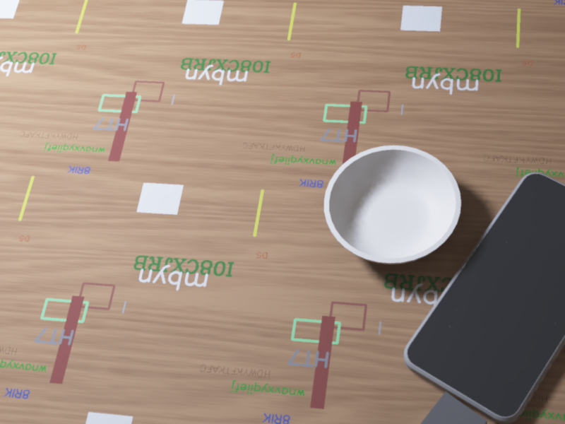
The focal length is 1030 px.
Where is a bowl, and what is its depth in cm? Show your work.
Position in the image: (392, 204)
Opposite edges: (324, 204), (460, 204)
Size in the image = 460 - 324 = 136 px
Physical size ≈ 8.1 cm
Depth = focal length * physical size / size in the image = 1030 * 8.1 / 136 = 61.3 cm
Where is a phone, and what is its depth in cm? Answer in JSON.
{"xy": [501, 308], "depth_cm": 58.9}
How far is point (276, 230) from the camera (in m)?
0.642
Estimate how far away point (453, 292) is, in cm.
59.7
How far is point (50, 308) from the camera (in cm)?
63.4
